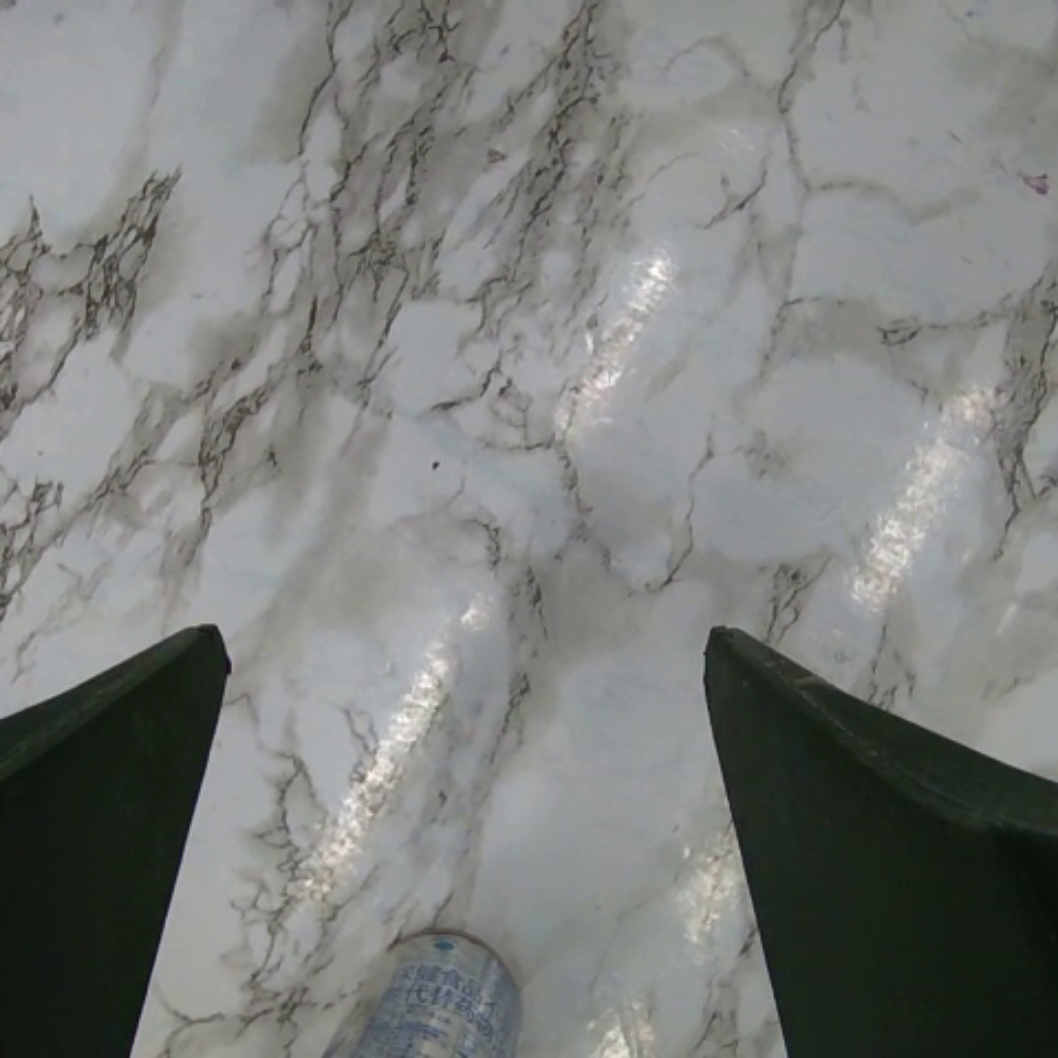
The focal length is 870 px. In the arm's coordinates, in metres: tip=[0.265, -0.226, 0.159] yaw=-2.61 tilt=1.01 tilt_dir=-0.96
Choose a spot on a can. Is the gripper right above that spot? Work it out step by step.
Can: at (439, 1001)
Going straight down, the gripper lands at: (527, 651)
Error right in the picture ≈ -0.020 m
Error up in the picture ≈ -0.094 m
Picture right, in the arm's axes = (cos(yaw), sin(yaw)) = (cos(-2.61), sin(-2.61)) = (-0.862, -0.507)
Picture up, in the arm's axes = (-sin(yaw), cos(yaw)) = (0.507, -0.862)
Move = error right · picture right + error up · picture up = -0.020 · (-0.862, -0.507) + (-0.094) · (0.507, -0.862) = (-0.030, 0.091) m
New position = tip + move = (0.265, -0.226) + (-0.030, 0.091) = (0.235, -0.135) m
Distance to move = √((-0.030)² + 0.091²) = 0.096 m
Lined up (within 0.02 m)? 0.096 ≥ 0.02, so no
